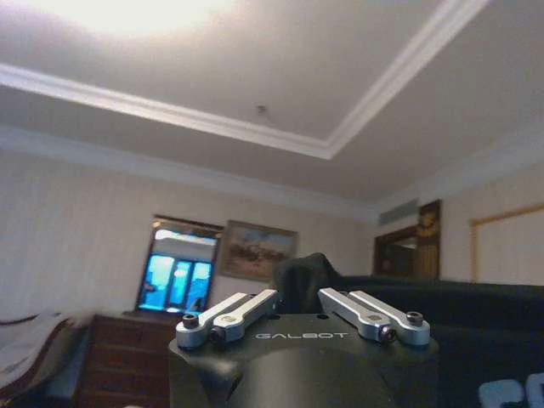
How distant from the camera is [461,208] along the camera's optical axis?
265.9 cm

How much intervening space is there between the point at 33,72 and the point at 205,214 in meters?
1.903

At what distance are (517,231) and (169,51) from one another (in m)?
2.505

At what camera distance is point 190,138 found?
3024 mm

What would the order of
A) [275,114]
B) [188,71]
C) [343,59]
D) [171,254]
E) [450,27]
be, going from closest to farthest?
[450,27], [343,59], [188,71], [275,114], [171,254]

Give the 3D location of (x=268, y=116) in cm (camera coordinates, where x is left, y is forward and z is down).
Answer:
(3.9, 269.2, -74.1)

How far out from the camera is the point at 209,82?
237.5 cm

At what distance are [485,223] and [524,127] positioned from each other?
68.8cm

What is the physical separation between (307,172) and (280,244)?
88.1 centimetres

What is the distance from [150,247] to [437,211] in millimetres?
2739

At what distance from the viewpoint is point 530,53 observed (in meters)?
1.617

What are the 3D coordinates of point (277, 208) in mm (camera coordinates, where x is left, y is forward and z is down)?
(-51, 3831, 6)

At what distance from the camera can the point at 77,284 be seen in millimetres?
3199

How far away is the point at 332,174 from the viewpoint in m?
3.377

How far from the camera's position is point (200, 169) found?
12.232 ft

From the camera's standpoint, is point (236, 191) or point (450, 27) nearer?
point (450, 27)

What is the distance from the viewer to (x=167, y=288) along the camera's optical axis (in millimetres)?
3341

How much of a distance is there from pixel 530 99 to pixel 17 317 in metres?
4.292

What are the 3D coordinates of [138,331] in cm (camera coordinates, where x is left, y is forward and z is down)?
(112.7, 278.2, 103.5)

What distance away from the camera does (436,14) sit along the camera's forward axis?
159.8 cm

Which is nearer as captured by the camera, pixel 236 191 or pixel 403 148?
pixel 403 148

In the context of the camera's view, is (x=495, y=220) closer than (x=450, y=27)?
No

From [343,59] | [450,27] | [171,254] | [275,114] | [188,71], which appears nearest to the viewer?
[450,27]
